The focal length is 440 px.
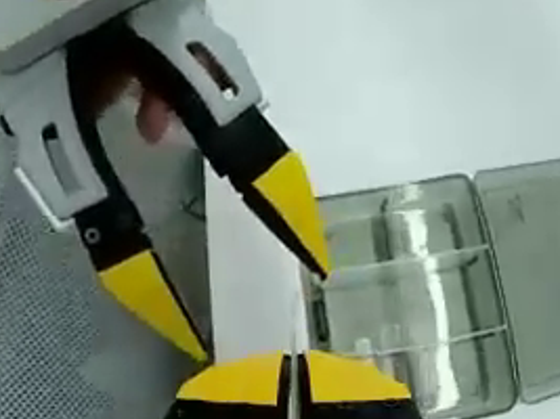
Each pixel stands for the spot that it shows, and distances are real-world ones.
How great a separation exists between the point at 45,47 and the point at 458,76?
342mm

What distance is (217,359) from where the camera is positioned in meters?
0.31

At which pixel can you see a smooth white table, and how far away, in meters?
[517,1], 0.383 meters

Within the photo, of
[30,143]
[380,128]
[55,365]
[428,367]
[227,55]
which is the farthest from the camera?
[380,128]

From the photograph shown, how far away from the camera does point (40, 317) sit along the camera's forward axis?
25.8 centimetres

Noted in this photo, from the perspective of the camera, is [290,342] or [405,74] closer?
[290,342]

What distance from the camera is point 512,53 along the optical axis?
362 millimetres

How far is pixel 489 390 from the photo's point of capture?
26.3cm

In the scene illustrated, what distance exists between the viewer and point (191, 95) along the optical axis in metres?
0.16

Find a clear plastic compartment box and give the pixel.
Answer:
(475, 285)

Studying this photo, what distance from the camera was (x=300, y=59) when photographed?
1.299ft

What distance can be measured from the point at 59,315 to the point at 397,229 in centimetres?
25.0

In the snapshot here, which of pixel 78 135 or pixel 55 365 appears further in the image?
pixel 55 365

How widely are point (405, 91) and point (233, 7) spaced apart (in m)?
0.21

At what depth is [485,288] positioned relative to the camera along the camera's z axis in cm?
27.6

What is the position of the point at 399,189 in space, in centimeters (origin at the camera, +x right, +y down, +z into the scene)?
(8.1, -1.3, 29.3)

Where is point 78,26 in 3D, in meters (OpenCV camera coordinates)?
(-0.070, -0.062, 0.133)

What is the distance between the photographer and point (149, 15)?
0.493 ft

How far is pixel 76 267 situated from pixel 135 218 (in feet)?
0.59
